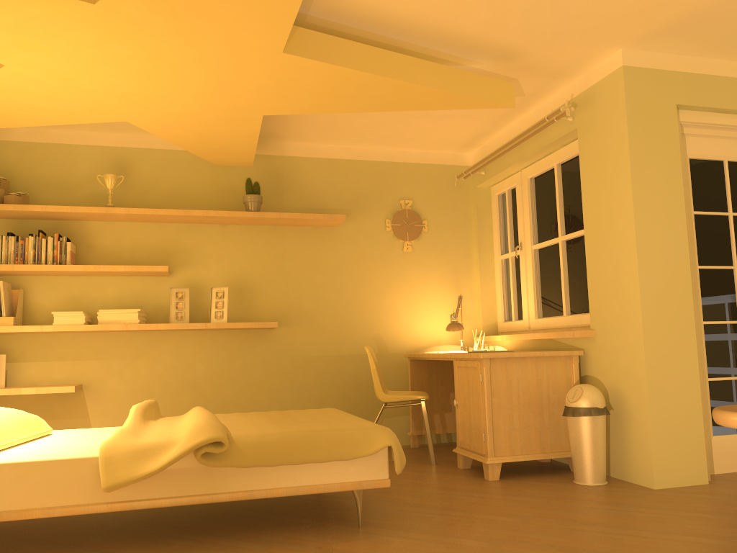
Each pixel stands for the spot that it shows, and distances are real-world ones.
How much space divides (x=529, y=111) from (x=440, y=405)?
2296 millimetres

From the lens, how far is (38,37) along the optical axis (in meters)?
2.78

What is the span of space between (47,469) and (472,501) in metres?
1.92

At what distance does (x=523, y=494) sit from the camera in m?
3.28

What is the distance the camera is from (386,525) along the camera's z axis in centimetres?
277

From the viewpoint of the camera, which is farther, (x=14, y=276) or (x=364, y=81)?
(x=14, y=276)

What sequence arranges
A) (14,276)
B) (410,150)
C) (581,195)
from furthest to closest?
1. (410,150)
2. (14,276)
3. (581,195)

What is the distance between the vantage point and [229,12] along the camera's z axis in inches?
103

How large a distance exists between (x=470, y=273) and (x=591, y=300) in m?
1.60

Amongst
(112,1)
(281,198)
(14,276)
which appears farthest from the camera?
(281,198)

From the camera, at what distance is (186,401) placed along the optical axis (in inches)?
183

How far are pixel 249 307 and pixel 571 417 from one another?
8.12ft

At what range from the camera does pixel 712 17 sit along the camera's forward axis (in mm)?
3268

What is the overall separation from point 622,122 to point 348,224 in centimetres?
226

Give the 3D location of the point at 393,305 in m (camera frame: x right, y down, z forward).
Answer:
(0.20, 0.24, 5.15)

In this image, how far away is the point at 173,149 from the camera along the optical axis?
4823 mm

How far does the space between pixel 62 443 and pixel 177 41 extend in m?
1.86

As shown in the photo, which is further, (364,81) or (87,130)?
(87,130)

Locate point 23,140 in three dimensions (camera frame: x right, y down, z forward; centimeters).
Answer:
(-246, -97, 455)

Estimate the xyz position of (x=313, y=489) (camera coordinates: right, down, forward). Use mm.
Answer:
(-229, 888, 2655)

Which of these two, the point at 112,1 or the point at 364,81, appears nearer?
the point at 112,1

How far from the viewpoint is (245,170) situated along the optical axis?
4.95 m

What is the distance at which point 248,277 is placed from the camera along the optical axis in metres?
4.86
